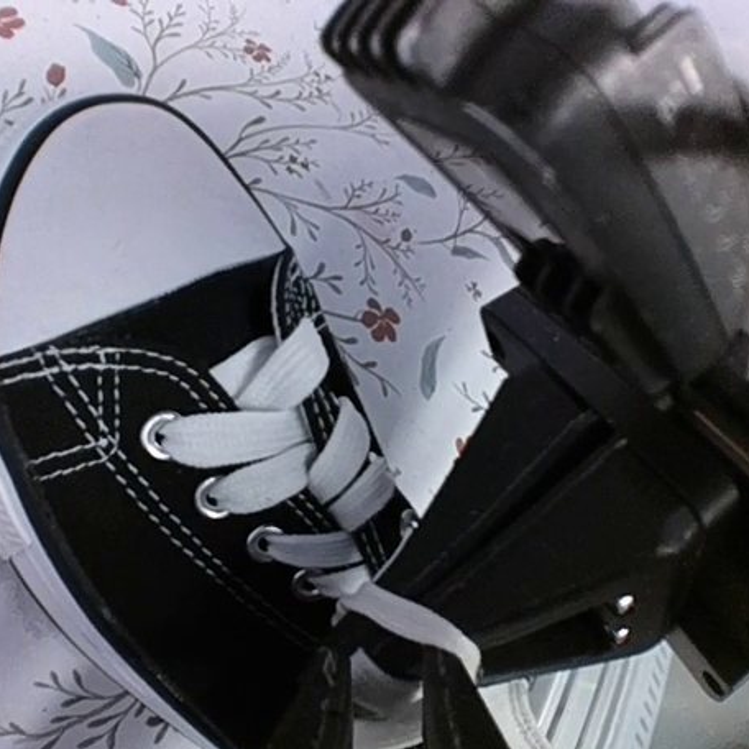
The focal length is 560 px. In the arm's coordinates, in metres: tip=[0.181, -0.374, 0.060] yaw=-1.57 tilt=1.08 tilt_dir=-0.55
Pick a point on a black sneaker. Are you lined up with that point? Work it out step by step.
Black sneaker: pixel (178, 475)
Spot straight below the gripper: (387, 670)
Offset right in the picture ≈ -0.034 m
Offset up in the picture ≈ 0.035 m
Picture right, in the arm's axes = (cos(yaw), sin(yaw)) = (cos(-1.57), sin(-1.57)) = (0.001, -1.000)
Picture up, in the arm's axes = (-sin(yaw), cos(yaw)) = (1.000, 0.001)
Move = offset right × picture right + offset up × picture up = -0.034 × (0.001, -1.000) + 0.035 × (1.000, 0.001) = (0.035, 0.034) m
Goal = tip + move = (0.181, -0.374) + (0.035, 0.034) = (0.216, -0.340) m
Length of the move = √(0.035² + 0.034²) = 0.049 m
Lined up (within 0.02 m)? 0.049 ≥ 0.02, so no
